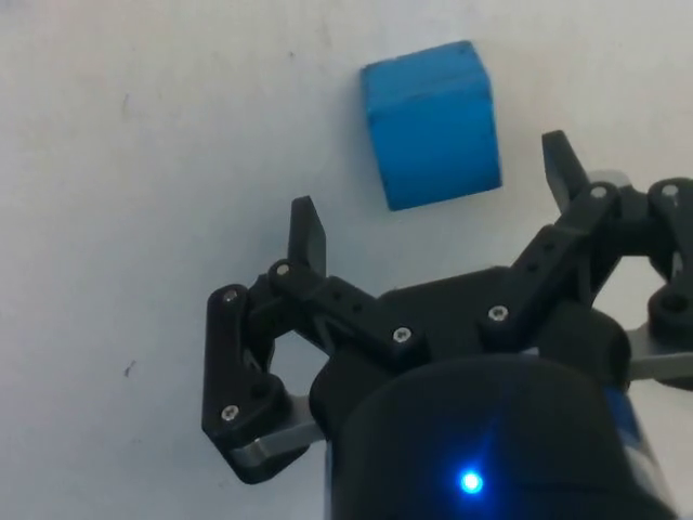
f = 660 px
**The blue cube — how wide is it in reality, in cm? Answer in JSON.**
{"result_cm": 4.9}

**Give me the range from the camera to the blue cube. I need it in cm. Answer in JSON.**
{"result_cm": 26.1}

